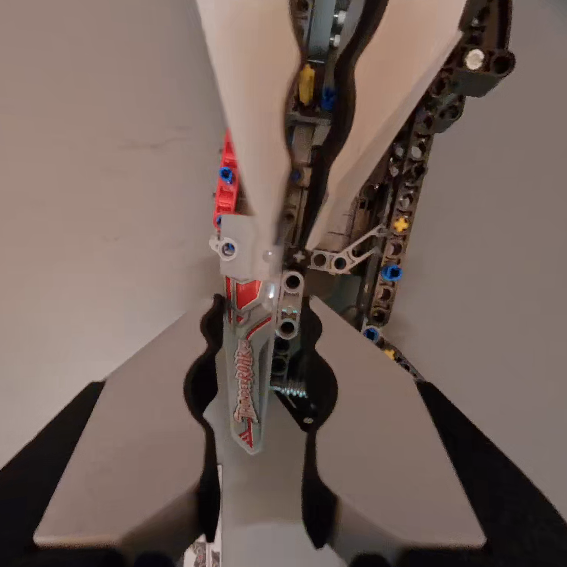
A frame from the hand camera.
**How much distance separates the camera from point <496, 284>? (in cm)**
approximately 22 cm

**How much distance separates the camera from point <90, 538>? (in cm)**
approximately 6 cm

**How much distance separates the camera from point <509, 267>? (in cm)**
approximately 22 cm

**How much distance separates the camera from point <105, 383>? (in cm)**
approximately 9 cm

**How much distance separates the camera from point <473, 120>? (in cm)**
approximately 22 cm

